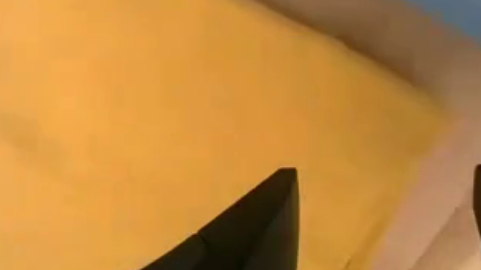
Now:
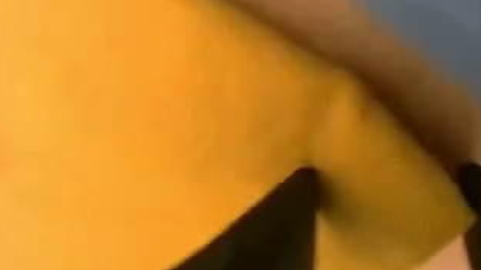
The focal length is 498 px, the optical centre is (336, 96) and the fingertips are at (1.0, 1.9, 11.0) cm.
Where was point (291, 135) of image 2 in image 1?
[288, 89]
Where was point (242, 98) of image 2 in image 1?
[249, 62]
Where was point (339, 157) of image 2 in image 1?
[329, 100]
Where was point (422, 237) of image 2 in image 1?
[407, 151]
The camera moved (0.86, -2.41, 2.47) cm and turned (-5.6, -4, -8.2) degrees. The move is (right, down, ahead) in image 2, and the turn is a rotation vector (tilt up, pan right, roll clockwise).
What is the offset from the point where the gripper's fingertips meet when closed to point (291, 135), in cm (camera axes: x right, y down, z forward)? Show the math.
Same point in image 1: (288, 89)
Lens distortion: small
With the camera's turn undone = (288, 89) rotated by (5.6, 4, 8.2) degrees = (328, 36)
Shift in y = 36 − 135 = -99 px
Pixels from centre = 36 − 96 = -60 px
Depth = (focal length × move down − pixels from centre × move ahead) ÷ shift = (498 × (-2.41) − (-60) × 2.47) ÷ (-99) = (-1200.18 − (-148.2)) ÷ (-99) = -1051.98 ÷ (-99) = 10.6 cm
Right of the camera = (x − centre x) × depth ÷ focal length = (291 − 336) × 10.6 ÷ 498 = -1.0 cm
Down from the camera = (y − centre y) × depth ÷ focal length = (135 − 96) × 10.6 ÷ 498 = 0.8 cm
Offset = (right, down, depth) − fingertips = (-1.0, 0.8, 10.6) − (1.0, 1.9, 11.0) = (-2.0, -1.1, -0.4) cm
If I closed now, would that point be between the fingertips? maybe
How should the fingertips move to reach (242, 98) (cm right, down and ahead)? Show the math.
Same point in image 1: (249, 62)
Lens distortion: small
With the camera's turn undone = (249, 62) rotated by (5.6, 4, 8.2) degrees = (293, 4)
Shift in y = 4 − 98 = -94 px
Pixels from centre = 4 − 96 = -92 px
Depth = (focal length × move down − pixels from centre × move ahead) ÷ shift = (498 × (-2.41) − (-92) × 2.47) ÷ (-94) = (-1200.18 − (-227.24)) ÷ (-94) = -972.94 ÷ (-94) = 10.4 cm
Right of the camera = (x − centre x) × depth ÷ focal length = (242 − 336) × 10.4 ÷ 498 = -2.0 cm
Down from the camera = (y − centre y) × depth ÷ focal length = (98 − 96) × 10.4 ÷ 498 = 0.0 cm
Offset = (right, down, depth) − fingertips = (-2.0, 0.0, 10.4) − (1.0, 1.9, 11.0) = (-3.0, -1.9, -0.6) cm
If I closed now, would that point be between the fingertips? no
